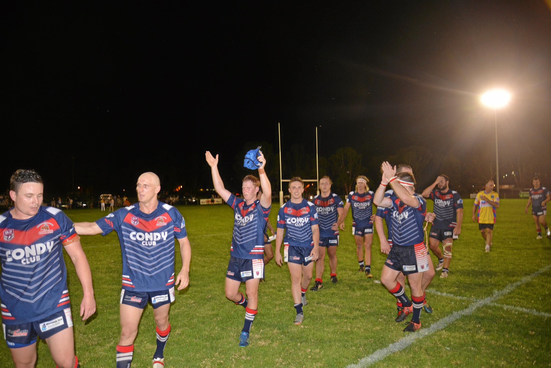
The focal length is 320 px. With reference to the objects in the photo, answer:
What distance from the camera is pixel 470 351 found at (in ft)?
14.4

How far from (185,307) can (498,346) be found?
513 centimetres

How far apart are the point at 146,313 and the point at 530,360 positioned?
5.91m

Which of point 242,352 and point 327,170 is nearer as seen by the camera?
point 242,352

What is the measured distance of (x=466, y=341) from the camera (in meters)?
4.65

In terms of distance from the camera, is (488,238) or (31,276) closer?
(31,276)

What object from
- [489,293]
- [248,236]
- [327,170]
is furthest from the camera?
[327,170]

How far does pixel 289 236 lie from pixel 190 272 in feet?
14.8

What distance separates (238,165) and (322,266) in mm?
64652

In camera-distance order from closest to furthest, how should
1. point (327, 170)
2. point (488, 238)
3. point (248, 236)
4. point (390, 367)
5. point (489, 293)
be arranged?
point (390, 367) → point (248, 236) → point (489, 293) → point (488, 238) → point (327, 170)

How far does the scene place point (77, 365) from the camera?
3.50 m

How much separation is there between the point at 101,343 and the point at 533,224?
21.1m

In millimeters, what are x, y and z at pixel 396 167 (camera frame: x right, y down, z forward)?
(2161, -295, 5793)

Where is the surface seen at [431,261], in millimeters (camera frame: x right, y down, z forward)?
(2552, 1268, 5324)

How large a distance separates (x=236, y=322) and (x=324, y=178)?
3874mm

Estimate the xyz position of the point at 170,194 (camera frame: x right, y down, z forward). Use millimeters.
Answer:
(-20301, 2049, 62500)

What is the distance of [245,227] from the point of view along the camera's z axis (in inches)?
191

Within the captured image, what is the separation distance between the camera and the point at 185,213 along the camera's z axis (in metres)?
30.0

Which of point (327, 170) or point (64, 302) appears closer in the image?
point (64, 302)

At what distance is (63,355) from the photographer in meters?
2.95

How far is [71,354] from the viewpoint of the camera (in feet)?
9.87

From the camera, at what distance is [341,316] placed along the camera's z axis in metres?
5.67

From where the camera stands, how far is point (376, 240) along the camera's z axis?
13883 mm
